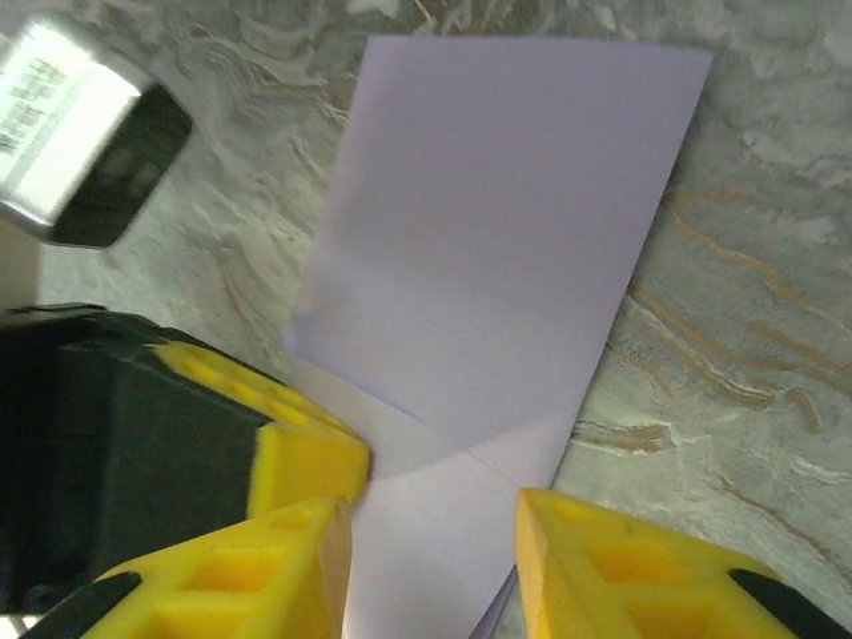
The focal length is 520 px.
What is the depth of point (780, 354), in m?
0.10
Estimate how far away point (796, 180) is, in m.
0.10
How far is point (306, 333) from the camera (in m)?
0.17
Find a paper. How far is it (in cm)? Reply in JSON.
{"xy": [501, 172], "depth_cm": 13.4}
